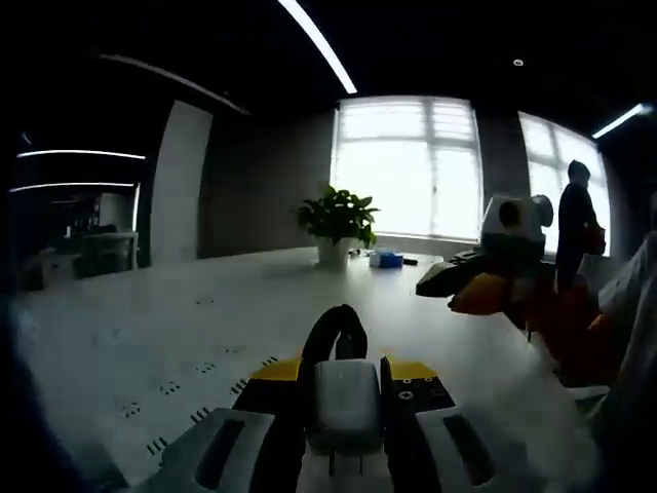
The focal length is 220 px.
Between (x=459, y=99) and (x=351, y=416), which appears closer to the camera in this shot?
(x=351, y=416)

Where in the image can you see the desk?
(155, 339)

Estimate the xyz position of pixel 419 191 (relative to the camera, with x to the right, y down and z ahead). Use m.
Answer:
(0.846, -0.722, 2.115)

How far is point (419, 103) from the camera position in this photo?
1.969 meters

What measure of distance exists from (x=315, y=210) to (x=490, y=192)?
1.919 m

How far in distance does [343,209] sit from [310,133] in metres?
2.065

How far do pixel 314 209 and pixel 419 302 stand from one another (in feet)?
2.078

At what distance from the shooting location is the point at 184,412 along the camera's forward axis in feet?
0.298

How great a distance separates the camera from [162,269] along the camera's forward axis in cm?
63.8

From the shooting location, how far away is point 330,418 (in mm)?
76

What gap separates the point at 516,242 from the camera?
0.533ft

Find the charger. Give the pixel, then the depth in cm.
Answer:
(346, 405), 8.0 cm

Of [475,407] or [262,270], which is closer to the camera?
[475,407]

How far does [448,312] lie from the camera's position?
0.403 metres

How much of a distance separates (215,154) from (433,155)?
320.8 centimetres

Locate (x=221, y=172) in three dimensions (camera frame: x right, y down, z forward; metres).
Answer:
(-1.890, -1.404, 2.904)

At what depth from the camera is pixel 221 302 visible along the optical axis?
0.397 m

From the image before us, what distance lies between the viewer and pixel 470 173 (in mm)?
1889

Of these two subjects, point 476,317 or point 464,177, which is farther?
point 464,177
